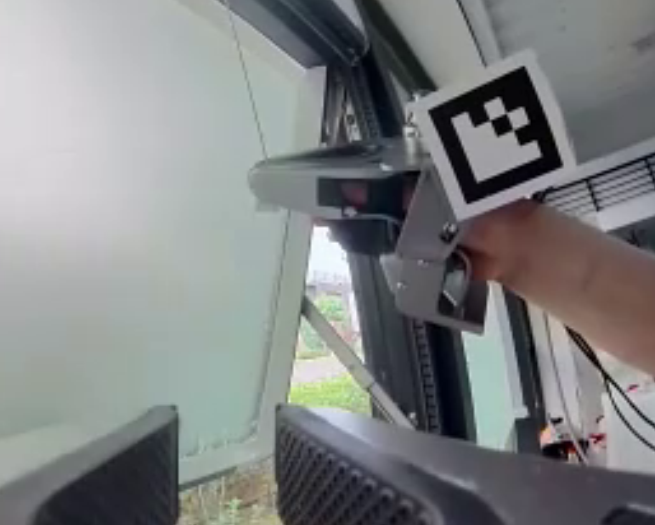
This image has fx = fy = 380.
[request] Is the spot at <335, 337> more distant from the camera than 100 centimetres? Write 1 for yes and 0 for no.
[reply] 0
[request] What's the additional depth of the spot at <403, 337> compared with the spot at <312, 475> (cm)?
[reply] About 52.4 centimetres further away.
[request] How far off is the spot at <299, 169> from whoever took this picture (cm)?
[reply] Around 24.1 centimetres.
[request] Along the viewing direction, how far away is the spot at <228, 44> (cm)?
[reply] I'd say 55.2 centimetres.
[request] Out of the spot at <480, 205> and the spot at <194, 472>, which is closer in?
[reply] That's the spot at <480, 205>.
